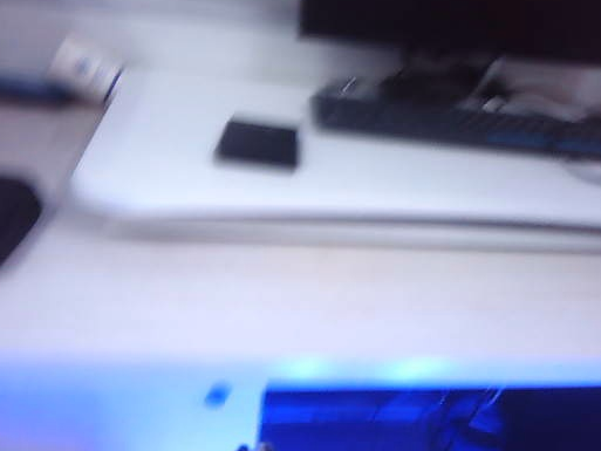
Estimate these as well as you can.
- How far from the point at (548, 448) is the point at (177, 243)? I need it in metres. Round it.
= 0.92
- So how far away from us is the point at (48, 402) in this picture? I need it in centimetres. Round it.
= 52
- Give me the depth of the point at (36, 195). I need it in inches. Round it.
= 19
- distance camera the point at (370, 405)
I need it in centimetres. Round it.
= 127
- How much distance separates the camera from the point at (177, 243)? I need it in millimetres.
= 481
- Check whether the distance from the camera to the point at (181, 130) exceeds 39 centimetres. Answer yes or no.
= yes
